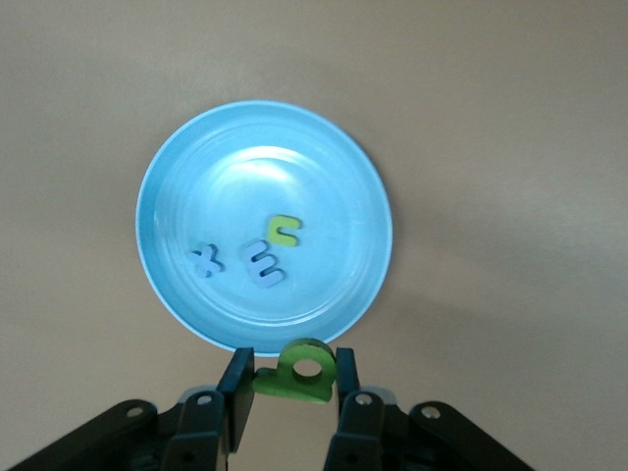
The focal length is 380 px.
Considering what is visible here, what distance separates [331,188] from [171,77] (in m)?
0.155

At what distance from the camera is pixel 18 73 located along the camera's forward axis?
31.1 centimetres

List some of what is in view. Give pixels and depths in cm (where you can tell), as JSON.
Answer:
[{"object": "green letter", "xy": [299, 371]}, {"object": "blue plate", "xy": [177, 167], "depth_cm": 29.8}]

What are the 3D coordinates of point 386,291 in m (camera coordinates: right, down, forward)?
(0.057, 0.043, 0.317)

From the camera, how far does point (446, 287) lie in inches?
12.28

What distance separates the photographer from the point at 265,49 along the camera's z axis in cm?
29.0

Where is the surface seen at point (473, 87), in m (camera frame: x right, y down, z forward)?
(0.116, -0.113, 0.281)

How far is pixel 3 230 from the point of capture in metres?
0.339

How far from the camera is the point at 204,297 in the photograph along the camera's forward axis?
0.324 metres

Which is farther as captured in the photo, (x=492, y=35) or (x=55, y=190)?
(x=55, y=190)

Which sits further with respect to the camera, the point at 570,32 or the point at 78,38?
the point at 78,38

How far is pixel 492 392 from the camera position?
32.6cm

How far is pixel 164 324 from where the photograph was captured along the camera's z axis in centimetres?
34.2

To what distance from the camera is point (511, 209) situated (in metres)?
0.295

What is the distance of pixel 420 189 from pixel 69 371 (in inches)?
14.36

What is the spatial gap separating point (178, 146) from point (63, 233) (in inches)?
5.64

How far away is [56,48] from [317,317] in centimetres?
30.3

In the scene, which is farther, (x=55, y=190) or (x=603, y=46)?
(x=55, y=190)
